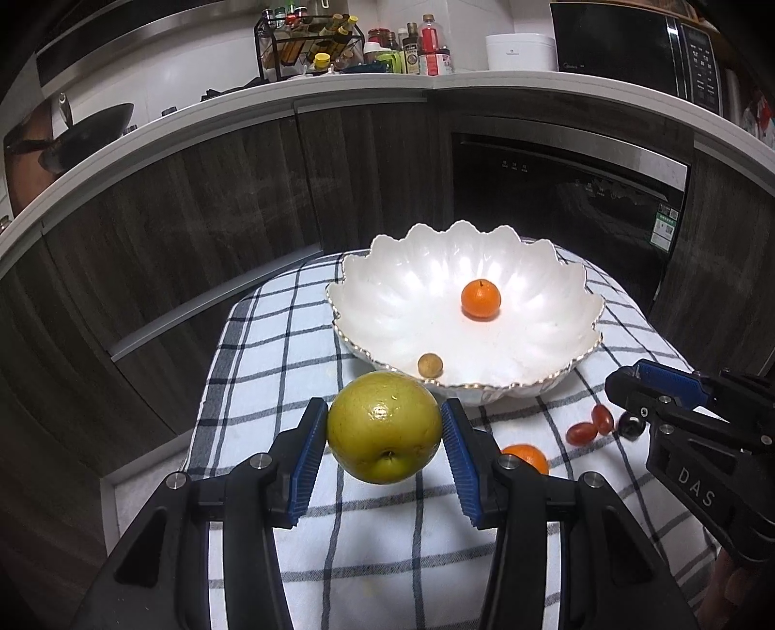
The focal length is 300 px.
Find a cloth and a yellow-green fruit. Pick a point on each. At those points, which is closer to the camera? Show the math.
Cloth: pixel (394, 556), depth ≈ 16.0 cm
Yellow-green fruit: pixel (383, 418), depth ≈ 10.1 cm
Comparison: 10.1 < 16.0
Closer to the camera: yellow-green fruit
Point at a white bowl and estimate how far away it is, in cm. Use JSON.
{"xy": [396, 300], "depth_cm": 36.5}
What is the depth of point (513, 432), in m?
0.23
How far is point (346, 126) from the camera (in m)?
0.55
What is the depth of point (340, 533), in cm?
17.6
